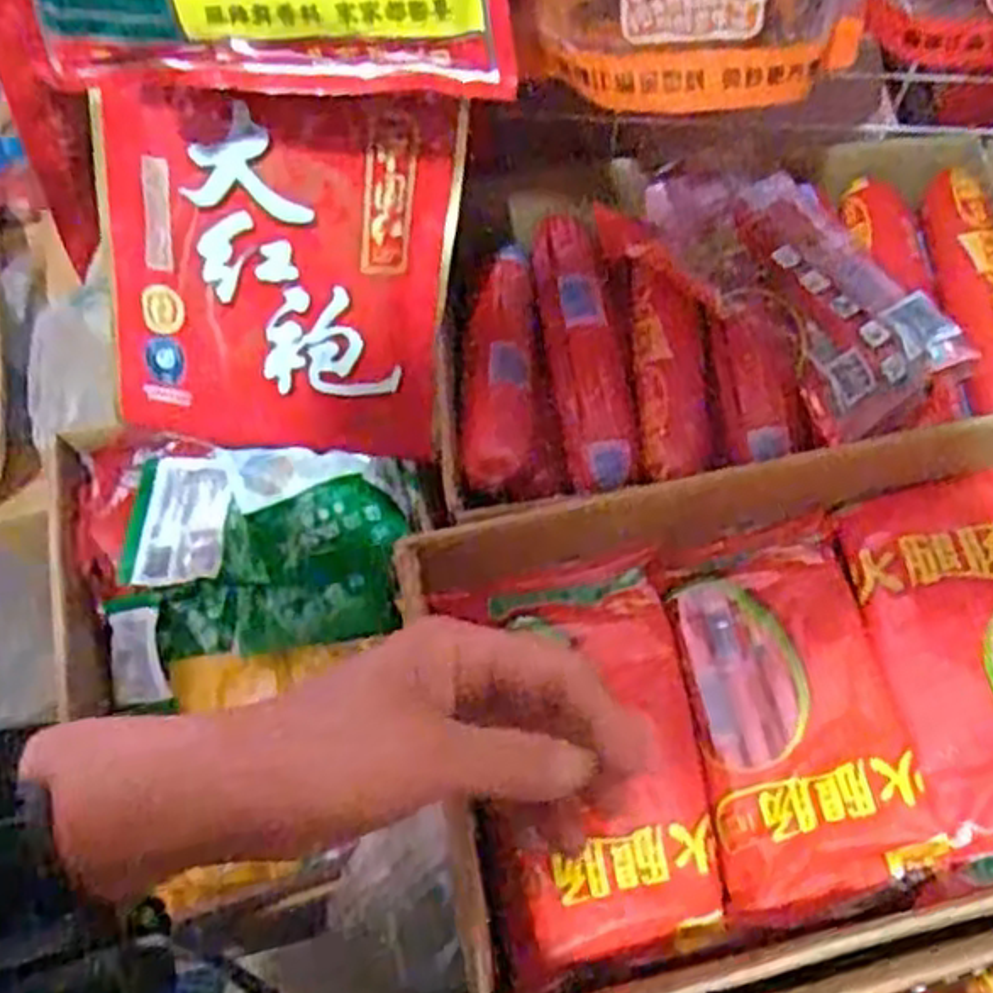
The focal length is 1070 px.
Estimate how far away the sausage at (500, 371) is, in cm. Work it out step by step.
Edge pixels: (500, 251), (498, 499)
Real size ≈ 14.3 cm
Apparent size = √((500 − 498)² + (499 − 251)²) = 248 px
Distance from the camera = focal length × real size ÷ apparent size = 1070 × 14.3 ÷ 248 = 61.7 cm
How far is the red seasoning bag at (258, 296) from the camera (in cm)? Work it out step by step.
Edge pixels: (97, 184), (463, 184)
Real size ≈ 19.2 cm
Apparent size = 463 − 97 = 366 px
Distance from the camera = focal length × real size ÷ apparent size = 1070 × 19.2 ÷ 366 = 56.1 cm
